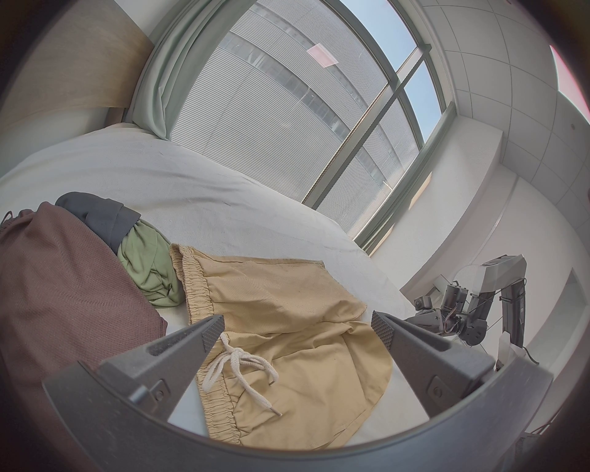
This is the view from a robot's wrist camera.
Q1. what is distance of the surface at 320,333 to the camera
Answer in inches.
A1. ~10.8 in.

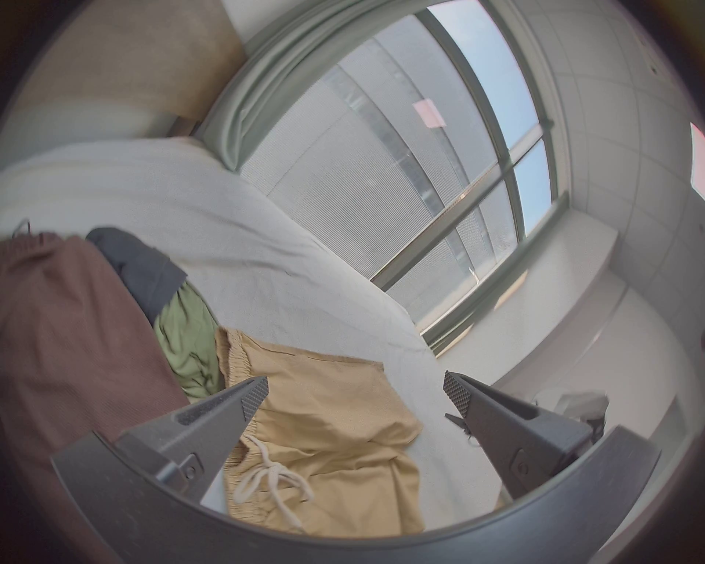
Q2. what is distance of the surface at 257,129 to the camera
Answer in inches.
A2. ~27.9 in.

